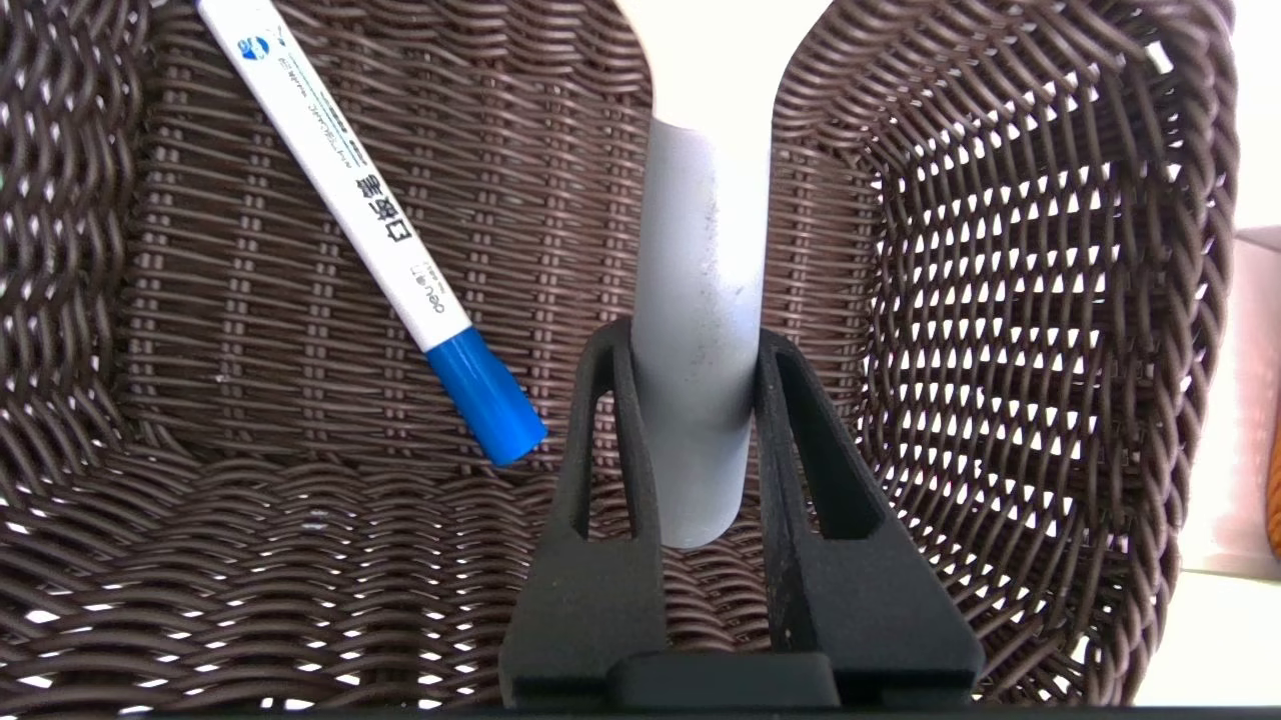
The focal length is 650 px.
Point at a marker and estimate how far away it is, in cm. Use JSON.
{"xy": [428, 301], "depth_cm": 18.1}
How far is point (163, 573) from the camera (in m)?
0.13
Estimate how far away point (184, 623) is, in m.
0.12
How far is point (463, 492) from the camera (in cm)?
18.9
